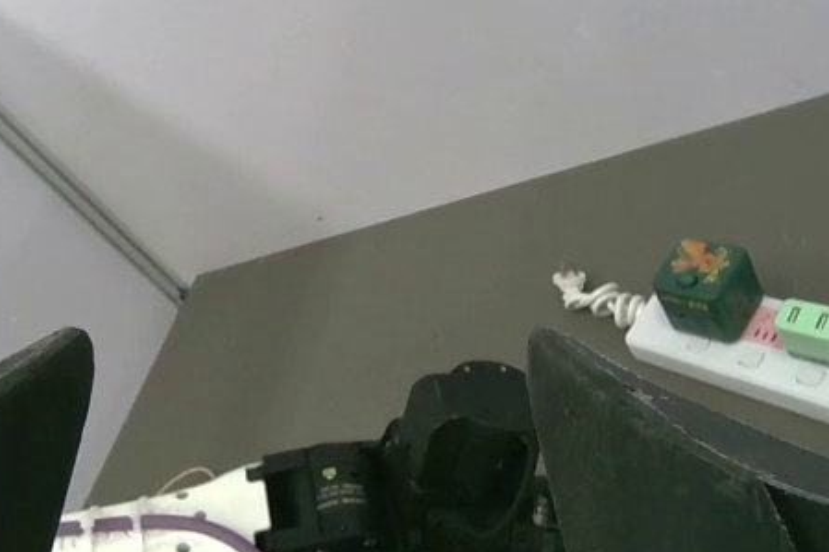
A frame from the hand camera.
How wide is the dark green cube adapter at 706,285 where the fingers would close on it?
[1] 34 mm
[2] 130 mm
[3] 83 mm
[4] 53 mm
3
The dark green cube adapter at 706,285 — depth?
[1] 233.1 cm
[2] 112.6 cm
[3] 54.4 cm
3
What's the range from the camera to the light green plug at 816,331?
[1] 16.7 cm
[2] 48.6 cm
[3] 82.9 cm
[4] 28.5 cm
2
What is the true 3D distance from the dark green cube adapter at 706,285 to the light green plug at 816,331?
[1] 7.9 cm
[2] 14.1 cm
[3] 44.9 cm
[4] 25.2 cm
1
